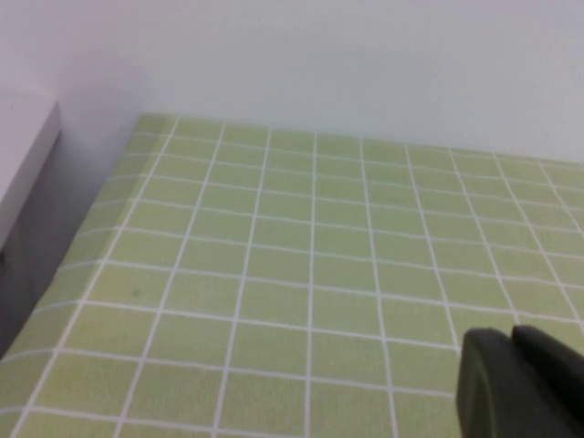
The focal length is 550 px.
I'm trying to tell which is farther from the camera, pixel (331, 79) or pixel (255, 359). pixel (331, 79)
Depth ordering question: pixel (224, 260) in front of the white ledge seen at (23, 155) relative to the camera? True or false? true
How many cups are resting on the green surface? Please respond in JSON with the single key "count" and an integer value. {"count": 0}
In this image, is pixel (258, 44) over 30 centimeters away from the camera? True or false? true
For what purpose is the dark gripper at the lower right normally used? Grasping and holding objects.
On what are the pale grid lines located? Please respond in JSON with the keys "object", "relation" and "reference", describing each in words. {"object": "pale grid lines", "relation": "on", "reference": "green surface"}
